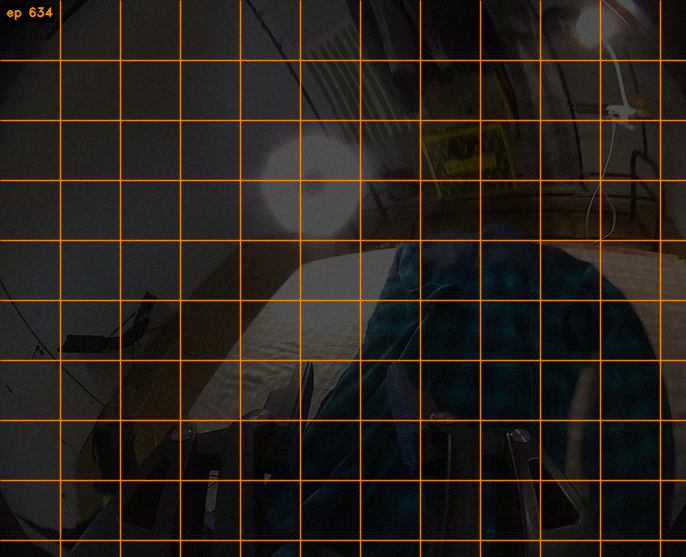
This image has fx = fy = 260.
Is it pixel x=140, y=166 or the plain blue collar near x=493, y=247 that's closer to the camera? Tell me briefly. It looks like the plain blue collar near x=493, y=247 is nearer.
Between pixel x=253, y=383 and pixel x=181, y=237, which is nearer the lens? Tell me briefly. Pixel x=253, y=383 is nearer the lens.
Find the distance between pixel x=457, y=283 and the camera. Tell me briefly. Estimated at 0.39 metres.
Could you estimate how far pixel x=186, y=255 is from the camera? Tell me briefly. 2.23 metres or so.
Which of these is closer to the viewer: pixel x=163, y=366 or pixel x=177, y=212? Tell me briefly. Pixel x=163, y=366, by the look of it.
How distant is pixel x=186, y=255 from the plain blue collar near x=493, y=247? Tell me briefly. Best guess: 2.60 metres.
